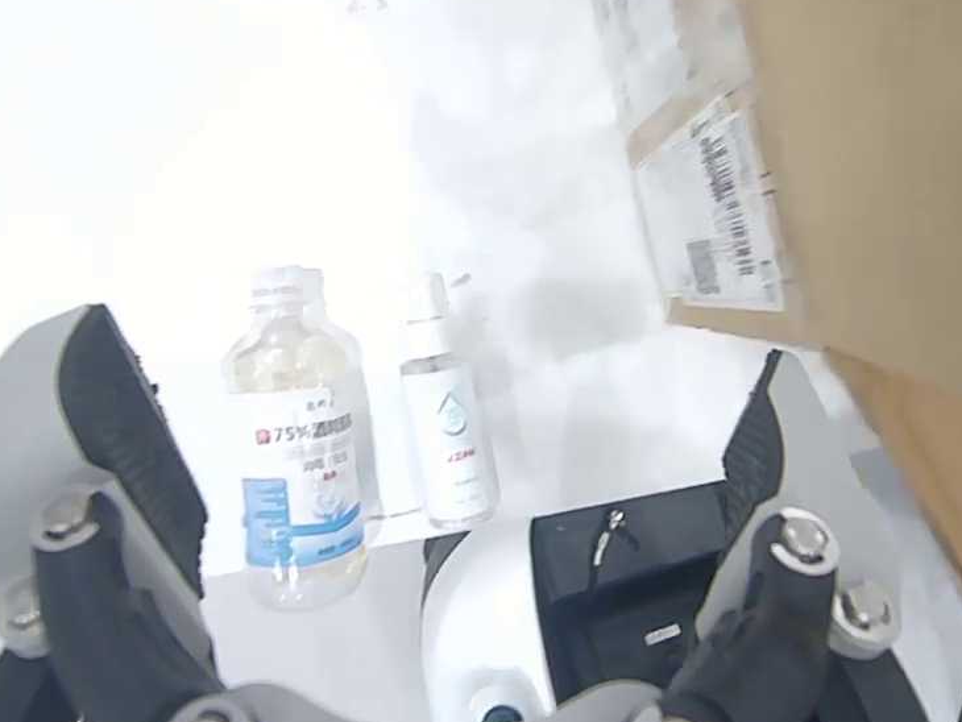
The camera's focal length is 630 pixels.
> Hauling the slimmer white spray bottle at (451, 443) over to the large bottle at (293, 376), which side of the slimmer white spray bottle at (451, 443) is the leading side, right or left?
left
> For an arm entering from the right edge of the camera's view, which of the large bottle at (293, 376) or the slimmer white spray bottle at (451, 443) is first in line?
the slimmer white spray bottle
